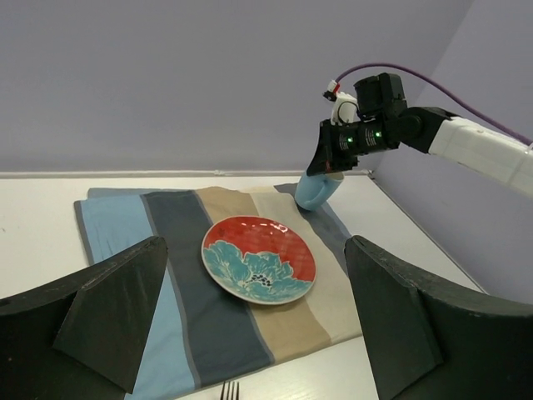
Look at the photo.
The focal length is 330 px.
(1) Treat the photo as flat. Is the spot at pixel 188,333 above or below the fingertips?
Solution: In the photo, the spot at pixel 188,333 is below the fingertips.
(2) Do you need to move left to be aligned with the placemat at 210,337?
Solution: yes
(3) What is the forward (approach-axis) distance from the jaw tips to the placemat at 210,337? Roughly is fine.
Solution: Still 7 cm.
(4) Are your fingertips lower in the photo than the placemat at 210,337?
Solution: No.
